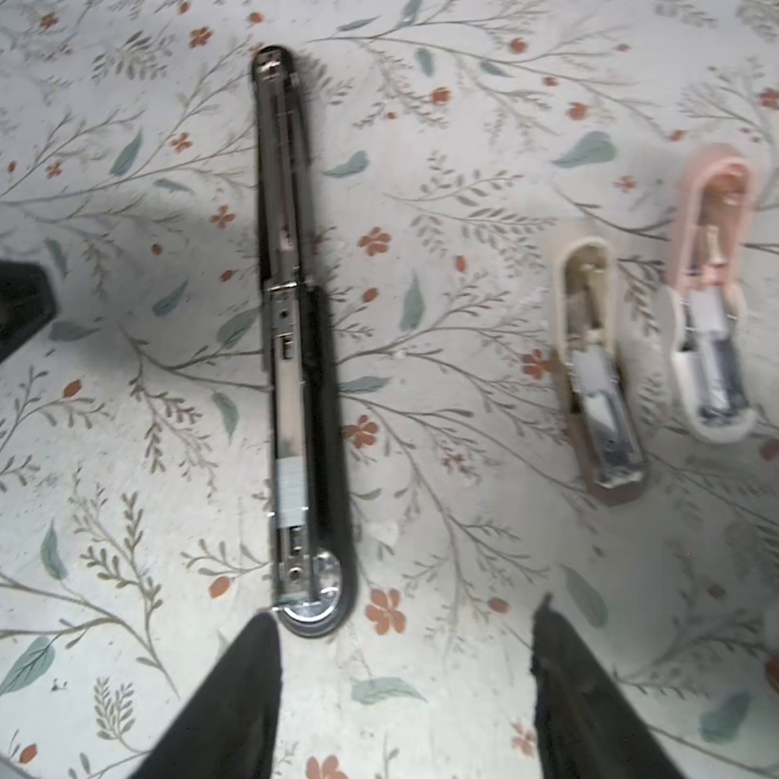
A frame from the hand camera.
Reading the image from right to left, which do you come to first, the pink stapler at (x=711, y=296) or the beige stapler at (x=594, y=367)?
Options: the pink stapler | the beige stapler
the pink stapler
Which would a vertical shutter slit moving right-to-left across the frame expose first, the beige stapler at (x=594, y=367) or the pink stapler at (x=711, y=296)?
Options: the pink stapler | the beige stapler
the pink stapler
